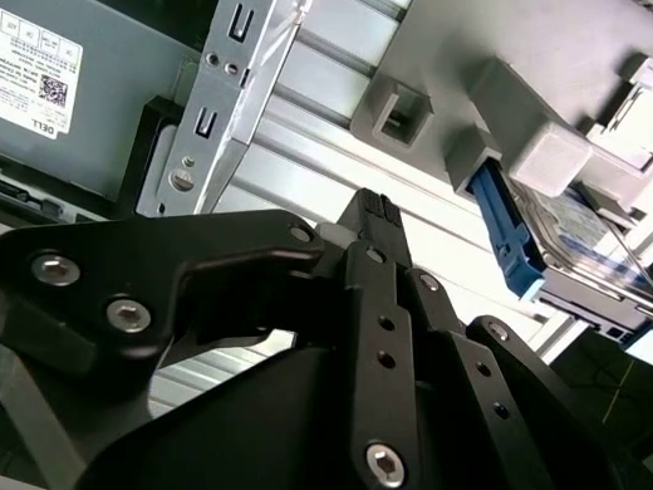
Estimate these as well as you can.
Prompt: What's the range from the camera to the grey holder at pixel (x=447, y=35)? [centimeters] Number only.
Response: 31.7

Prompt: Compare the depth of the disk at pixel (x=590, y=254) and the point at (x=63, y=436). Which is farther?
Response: disk at pixel (x=590, y=254)

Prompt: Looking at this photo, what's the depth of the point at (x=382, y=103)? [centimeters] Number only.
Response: 31.8

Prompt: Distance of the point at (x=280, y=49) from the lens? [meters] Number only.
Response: 0.323

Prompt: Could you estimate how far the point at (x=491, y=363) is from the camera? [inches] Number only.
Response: 3.8

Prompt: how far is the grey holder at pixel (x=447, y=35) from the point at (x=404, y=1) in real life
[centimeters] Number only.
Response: 3.4

